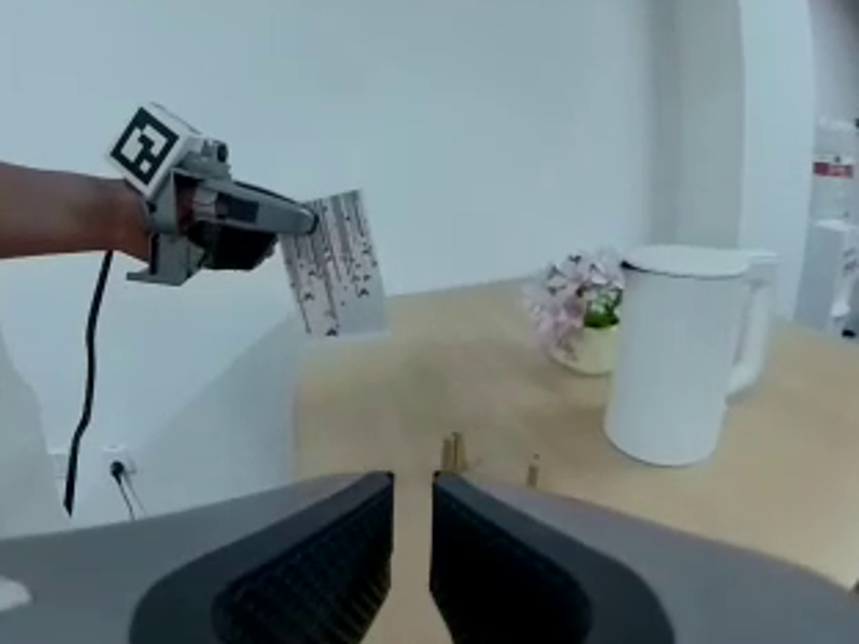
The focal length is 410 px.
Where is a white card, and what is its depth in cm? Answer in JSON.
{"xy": [337, 279], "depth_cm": 37.1}
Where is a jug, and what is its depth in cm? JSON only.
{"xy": [697, 309], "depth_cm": 36.0}
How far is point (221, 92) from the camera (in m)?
0.904
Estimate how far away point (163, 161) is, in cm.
30.8
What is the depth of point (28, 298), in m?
0.855
